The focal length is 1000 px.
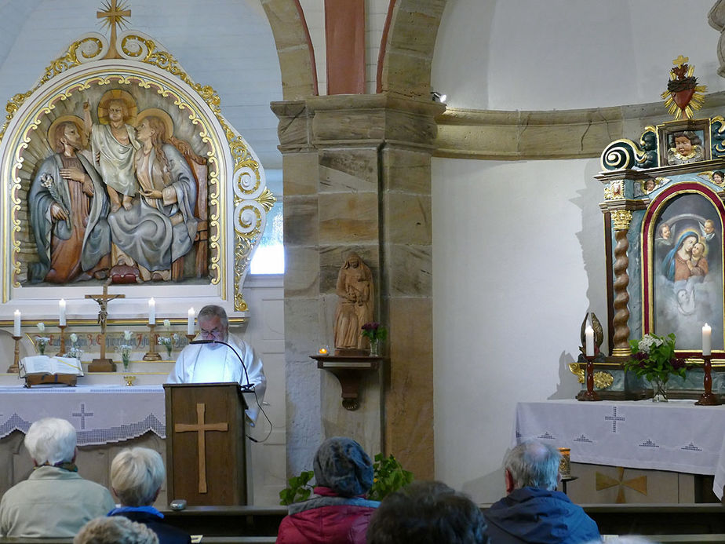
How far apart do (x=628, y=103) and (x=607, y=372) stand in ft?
8.04

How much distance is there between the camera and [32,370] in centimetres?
875

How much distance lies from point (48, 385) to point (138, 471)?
5.57 metres

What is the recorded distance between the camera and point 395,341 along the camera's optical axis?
7836 millimetres

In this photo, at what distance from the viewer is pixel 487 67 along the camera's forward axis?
895 cm

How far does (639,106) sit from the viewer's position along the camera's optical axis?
865 cm

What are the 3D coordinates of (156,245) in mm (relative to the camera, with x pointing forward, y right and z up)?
(9867, -2034, 264)

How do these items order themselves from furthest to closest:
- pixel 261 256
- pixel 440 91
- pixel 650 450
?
1. pixel 261 256
2. pixel 440 91
3. pixel 650 450

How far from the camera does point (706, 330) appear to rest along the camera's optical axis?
23.7ft

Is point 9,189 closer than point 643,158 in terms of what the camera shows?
No

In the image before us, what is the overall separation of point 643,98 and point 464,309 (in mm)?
2433

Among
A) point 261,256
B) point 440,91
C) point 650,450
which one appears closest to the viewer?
point 650,450

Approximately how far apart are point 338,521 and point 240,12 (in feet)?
26.5

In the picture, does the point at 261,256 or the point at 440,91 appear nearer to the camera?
the point at 440,91

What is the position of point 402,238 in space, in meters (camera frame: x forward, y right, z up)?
(7.88, 0.32, 0.27)

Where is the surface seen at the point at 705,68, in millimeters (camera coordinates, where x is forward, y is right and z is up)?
(8391, 2883, 1707)

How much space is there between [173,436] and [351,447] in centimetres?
278

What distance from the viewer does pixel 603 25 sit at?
8.88 metres

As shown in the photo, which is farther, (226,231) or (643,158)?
(226,231)

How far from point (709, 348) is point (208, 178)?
195 inches

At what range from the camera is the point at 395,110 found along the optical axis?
7.88 metres

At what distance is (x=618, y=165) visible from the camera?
8234mm

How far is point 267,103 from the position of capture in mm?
10648
